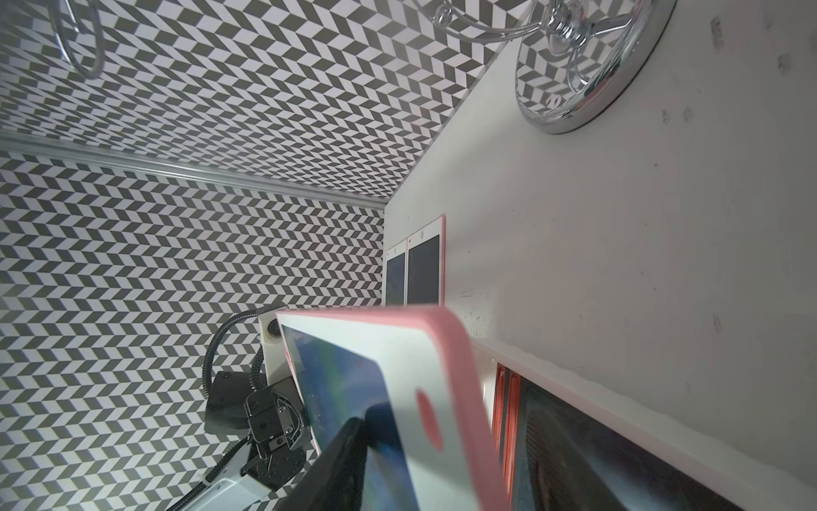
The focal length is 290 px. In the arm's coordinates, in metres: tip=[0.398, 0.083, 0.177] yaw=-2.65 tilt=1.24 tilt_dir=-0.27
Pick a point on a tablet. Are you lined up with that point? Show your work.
Tablet: pixel (381, 364)
Where the gripper would land if lowered straight down: (416, 423)
Offset right in the image ~ 0.019 m (measured in the arm's xy plane; from this camera angle, the point appears left of the landing spot)
Offset up in the image ~ 0.018 m
Image right, in the arm's axes = (cos(yaw), sin(yaw)) = (cos(-2.65), sin(-2.65)) = (-0.882, -0.472)
Image up, in the arm's axes = (-sin(yaw), cos(yaw)) = (0.472, -0.882)
Move = offset right * image right + offset up * image up = 0.019 * (-0.882, -0.472) + 0.018 * (0.472, -0.882) = (-0.008, -0.025) m
New position = tip + move = (0.398, 0.083) + (-0.008, -0.025) = (0.390, 0.058) m
Distance to move = sqrt((-0.008)**2 + (-0.025)**2) = 0.026 m
Lined up (within 0.02 m)? 0.026 >= 0.02, so no
